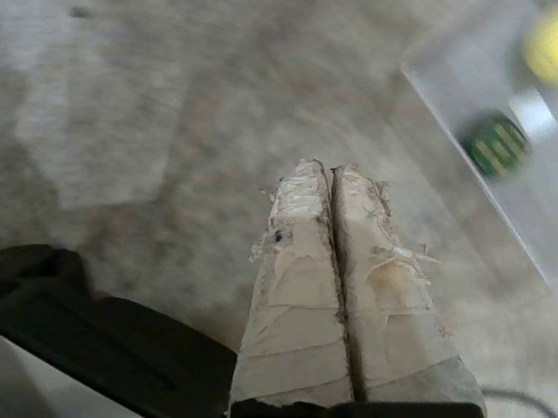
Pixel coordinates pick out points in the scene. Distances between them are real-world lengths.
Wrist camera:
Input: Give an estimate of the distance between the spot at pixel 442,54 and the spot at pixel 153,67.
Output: ~0.293 meters
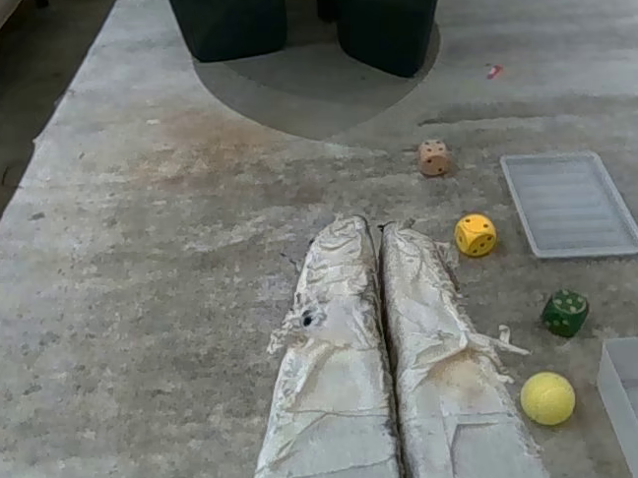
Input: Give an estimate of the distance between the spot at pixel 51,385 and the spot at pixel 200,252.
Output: ~0.317 meters
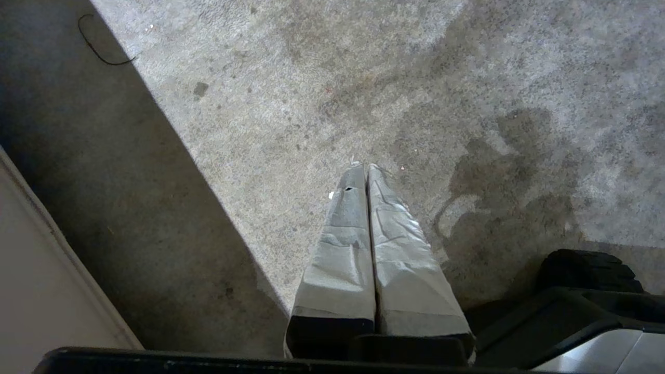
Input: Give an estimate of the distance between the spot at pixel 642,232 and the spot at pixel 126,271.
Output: ~0.824 meters
